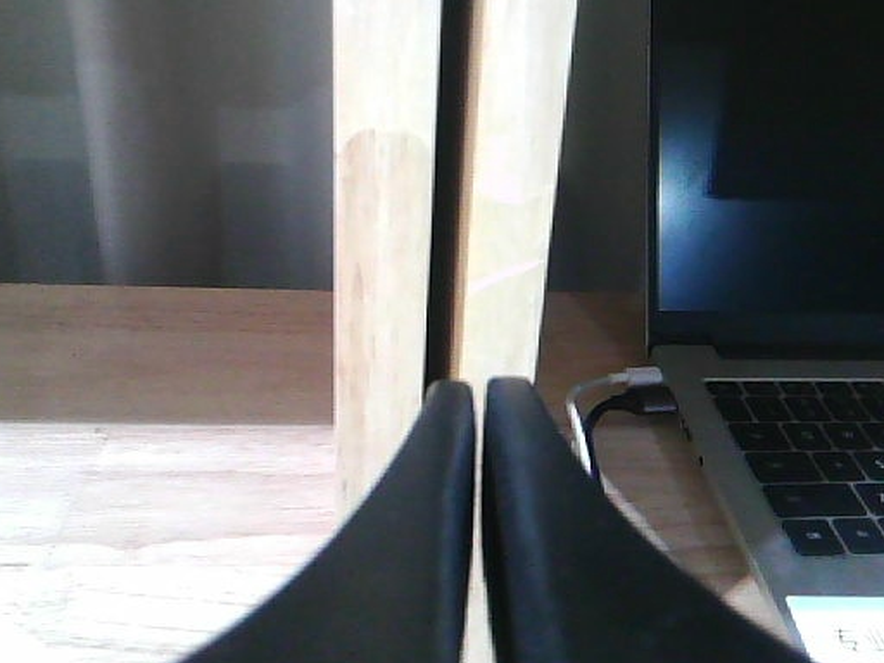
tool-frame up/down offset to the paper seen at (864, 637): down by 16.2 centimeters
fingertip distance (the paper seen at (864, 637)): 23.8 centimeters
